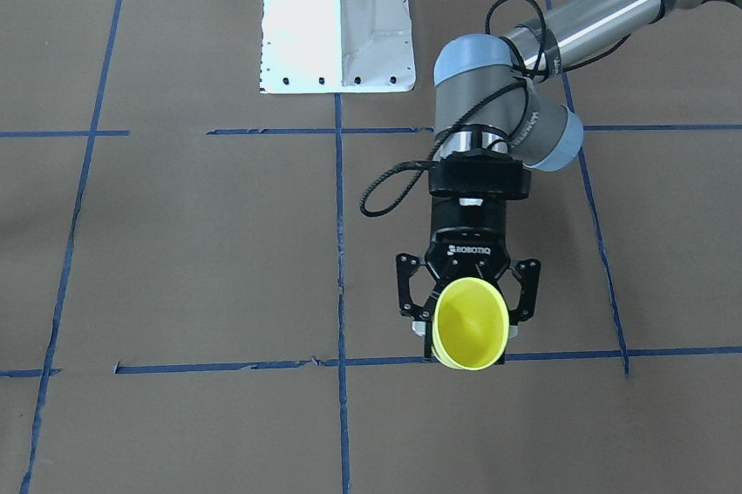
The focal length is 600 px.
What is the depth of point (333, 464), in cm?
77.9
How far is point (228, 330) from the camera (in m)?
0.845
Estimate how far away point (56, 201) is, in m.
0.919
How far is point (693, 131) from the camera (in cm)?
102.5
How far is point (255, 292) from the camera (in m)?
0.876
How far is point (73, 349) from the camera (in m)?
0.822
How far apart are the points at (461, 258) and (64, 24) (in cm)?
91.3
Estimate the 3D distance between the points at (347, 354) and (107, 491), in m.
0.348
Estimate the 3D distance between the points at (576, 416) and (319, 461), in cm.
35.0
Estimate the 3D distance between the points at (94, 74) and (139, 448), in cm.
64.3
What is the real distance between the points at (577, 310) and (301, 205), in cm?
44.5
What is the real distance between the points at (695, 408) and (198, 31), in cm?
101.0
